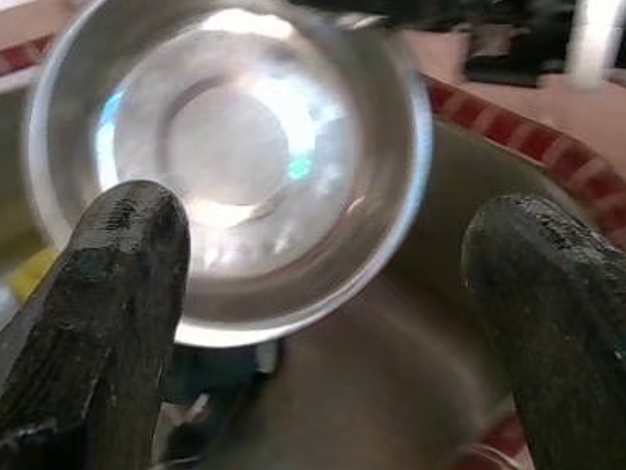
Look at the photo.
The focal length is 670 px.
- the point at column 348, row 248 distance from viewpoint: 0.238 m.
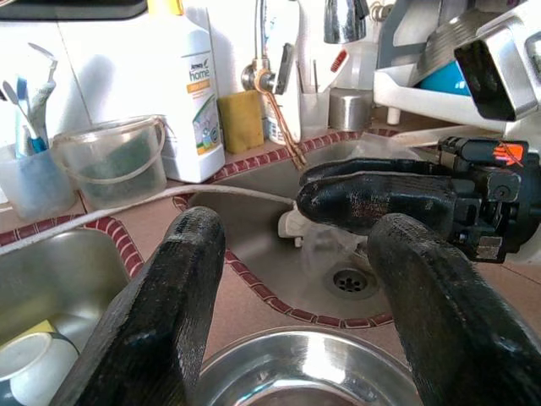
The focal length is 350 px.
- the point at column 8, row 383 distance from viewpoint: 0.293 m.
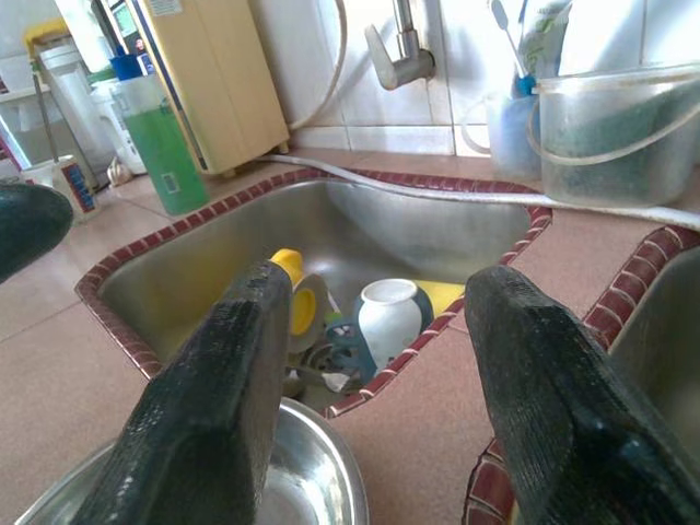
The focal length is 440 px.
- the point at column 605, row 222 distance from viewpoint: 0.318 m.
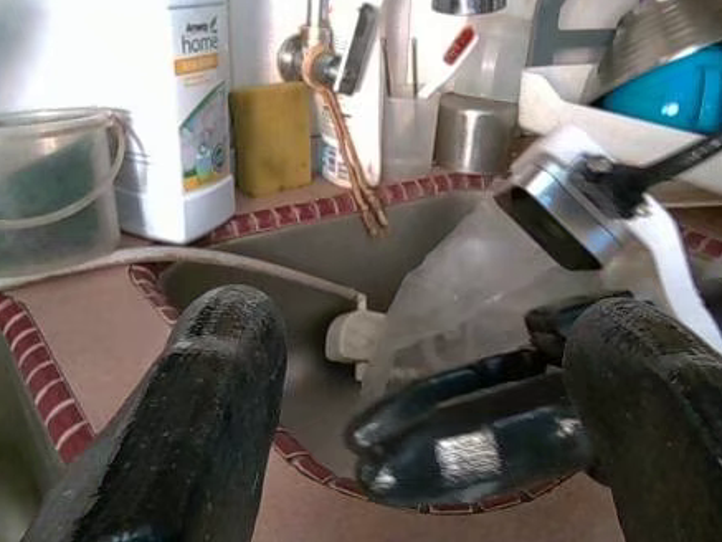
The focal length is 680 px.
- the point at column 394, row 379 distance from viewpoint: 0.552 m.
